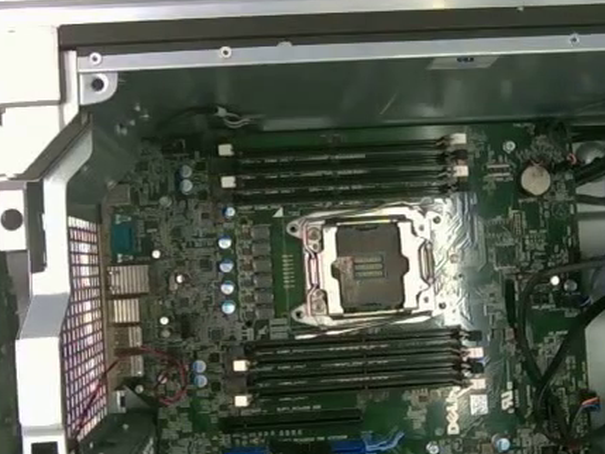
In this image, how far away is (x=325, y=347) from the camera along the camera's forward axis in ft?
1.171

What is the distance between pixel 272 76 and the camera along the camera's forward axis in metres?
0.240

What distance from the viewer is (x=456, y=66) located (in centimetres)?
26.8

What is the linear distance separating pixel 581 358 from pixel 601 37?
226 millimetres

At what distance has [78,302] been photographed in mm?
272

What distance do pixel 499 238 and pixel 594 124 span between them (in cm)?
10.9

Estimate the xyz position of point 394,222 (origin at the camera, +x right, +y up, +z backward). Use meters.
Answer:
(0.059, 0.003, -0.365)

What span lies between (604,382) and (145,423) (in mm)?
311

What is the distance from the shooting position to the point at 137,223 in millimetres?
355

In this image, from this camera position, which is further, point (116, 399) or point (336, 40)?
point (116, 399)

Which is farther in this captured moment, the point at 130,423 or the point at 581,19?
the point at 130,423

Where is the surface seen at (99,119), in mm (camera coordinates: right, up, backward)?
(-86, 46, -234)

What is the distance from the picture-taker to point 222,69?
0.222 m

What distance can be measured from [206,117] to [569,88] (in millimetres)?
200

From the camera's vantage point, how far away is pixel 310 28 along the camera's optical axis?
0.220 metres

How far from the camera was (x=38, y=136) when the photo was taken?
21.0 centimetres

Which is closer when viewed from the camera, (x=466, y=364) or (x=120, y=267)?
(x=120, y=267)

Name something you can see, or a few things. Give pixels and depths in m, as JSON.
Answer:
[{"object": "ram", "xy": [353, 382], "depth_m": 0.357}, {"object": "motherboard", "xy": [162, 293], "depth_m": 0.353}, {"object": "processor socket", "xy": [367, 264], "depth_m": 0.362}]
